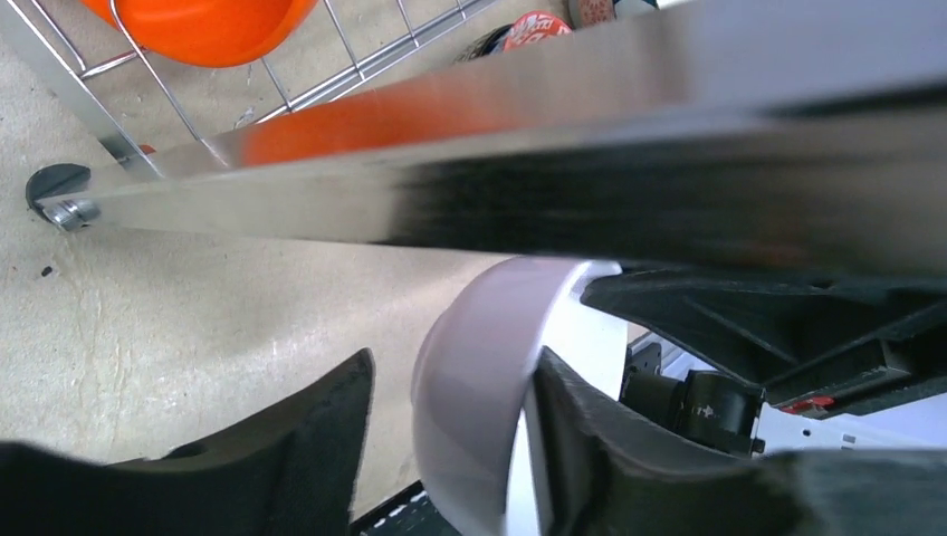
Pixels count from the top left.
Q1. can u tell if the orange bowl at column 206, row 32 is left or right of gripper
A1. Going by the photo, left.

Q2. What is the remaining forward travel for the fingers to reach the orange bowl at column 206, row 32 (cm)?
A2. Still 7.1 cm.

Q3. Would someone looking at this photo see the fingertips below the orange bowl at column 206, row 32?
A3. Yes.

